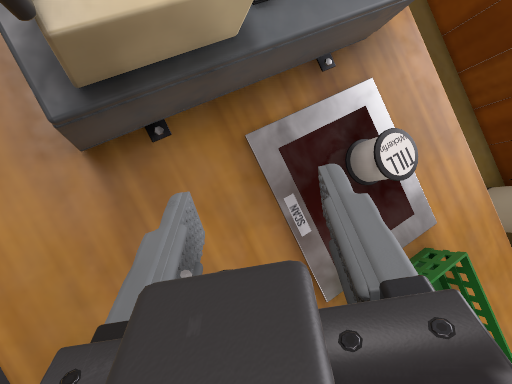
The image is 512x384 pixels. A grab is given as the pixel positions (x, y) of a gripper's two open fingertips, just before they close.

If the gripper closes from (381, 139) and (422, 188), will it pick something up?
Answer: No

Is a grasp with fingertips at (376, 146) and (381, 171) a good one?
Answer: No

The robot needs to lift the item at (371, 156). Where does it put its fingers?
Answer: [[370, 126], [386, 191]]

